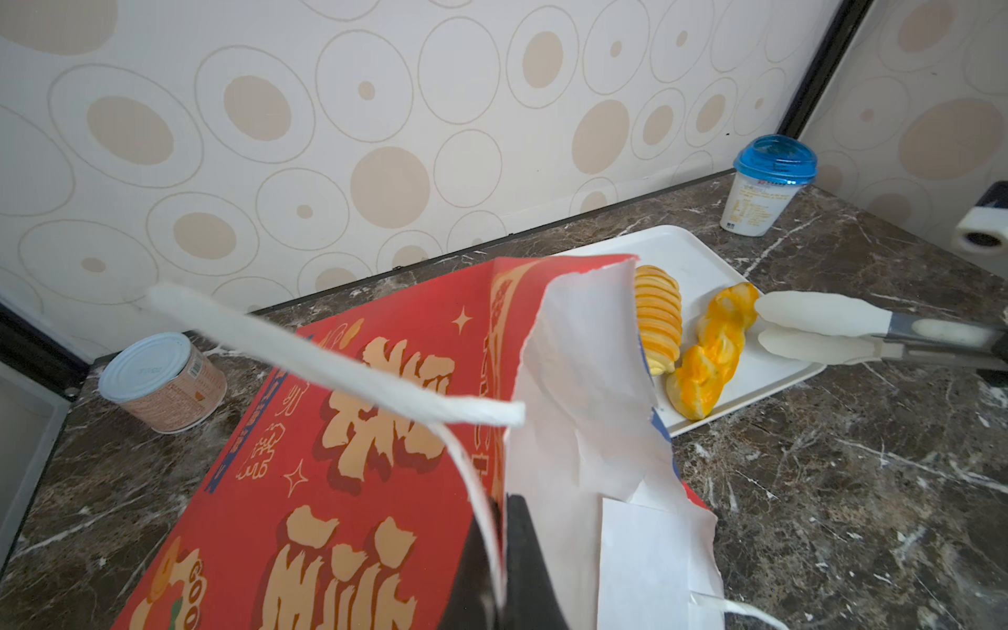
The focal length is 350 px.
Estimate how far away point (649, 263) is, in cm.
50.1
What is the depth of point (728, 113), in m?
0.63
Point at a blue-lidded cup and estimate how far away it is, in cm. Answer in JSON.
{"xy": [775, 165], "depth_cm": 47.1}
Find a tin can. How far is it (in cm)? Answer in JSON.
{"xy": [163, 381], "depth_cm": 32.7}
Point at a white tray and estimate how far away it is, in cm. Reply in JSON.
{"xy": [667, 248], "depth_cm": 52.2}
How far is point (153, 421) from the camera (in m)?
0.34
